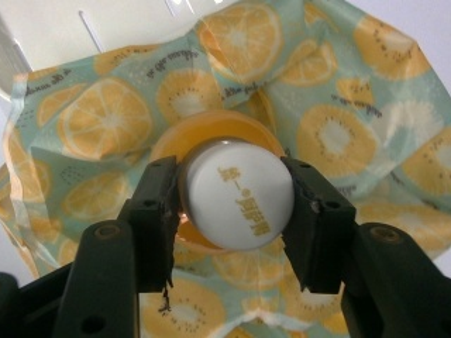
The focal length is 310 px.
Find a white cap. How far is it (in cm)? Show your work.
Pixel: (237, 193)
Edge pixels: (198, 154), (278, 233)
Size in pixels = √((278 - 198)² + (233 - 154)²) = 112 px
Actual size ≈ 3.3 cm
Depth = focal length × actual size / size in pixels = 310 × 3.3 / 112 = 9.1 cm
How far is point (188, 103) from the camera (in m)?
0.182
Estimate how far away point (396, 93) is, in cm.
17.2
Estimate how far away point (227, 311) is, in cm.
17.9
